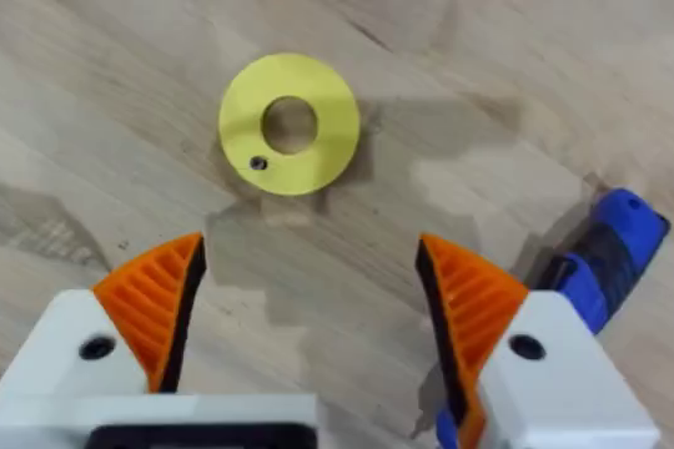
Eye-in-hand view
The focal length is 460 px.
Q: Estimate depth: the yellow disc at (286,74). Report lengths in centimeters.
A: I'd estimate 28.0 centimeters.
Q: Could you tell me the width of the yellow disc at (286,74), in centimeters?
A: About 8.8 centimeters, judging by the image.
